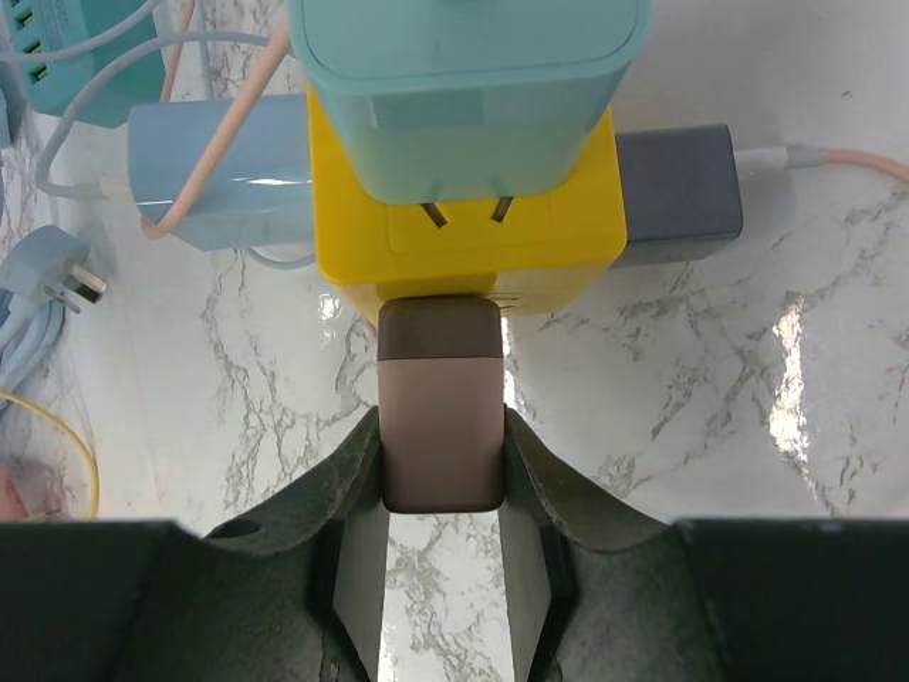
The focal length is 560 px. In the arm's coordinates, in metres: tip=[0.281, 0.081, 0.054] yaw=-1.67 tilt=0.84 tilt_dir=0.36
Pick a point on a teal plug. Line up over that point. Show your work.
Teal plug: at (43, 24)
Going straight down, the gripper lands at: (503, 388)
Error right in the image ≈ -0.181 m
Error up in the image ≈ 0.138 m
Image right, in the arm's axes = (cos(yaw), sin(yaw)) = (cos(-1.67), sin(-1.67)) = (-0.099, -0.995)
Image up, in the arm's axes = (-sin(yaw), cos(yaw)) = (0.995, -0.099)
Move = error right × image right + error up × image up = -0.181 × (-0.099, -0.995) + 0.138 × (0.995, -0.099) = (0.155, 0.166) m
Target = tip + move = (0.281, 0.081) + (0.155, 0.166) = (0.436, 0.247) m
Length of the move = √(0.155² + 0.166²) = 0.227 m
Lined up before the move (within 0.02 m)? 0.227 ≥ 0.02, so no
